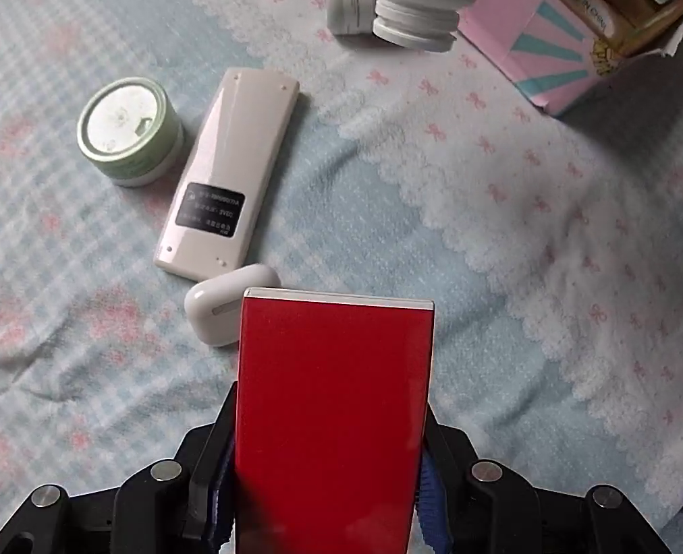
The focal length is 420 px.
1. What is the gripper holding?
A red box
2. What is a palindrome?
A palindrome is a word or phrase that reads the same forwards and backwards.
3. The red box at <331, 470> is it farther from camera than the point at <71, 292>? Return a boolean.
False
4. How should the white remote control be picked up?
Gently, by its long sides
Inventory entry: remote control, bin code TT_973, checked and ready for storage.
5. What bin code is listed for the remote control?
TT_973
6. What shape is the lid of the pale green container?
Round
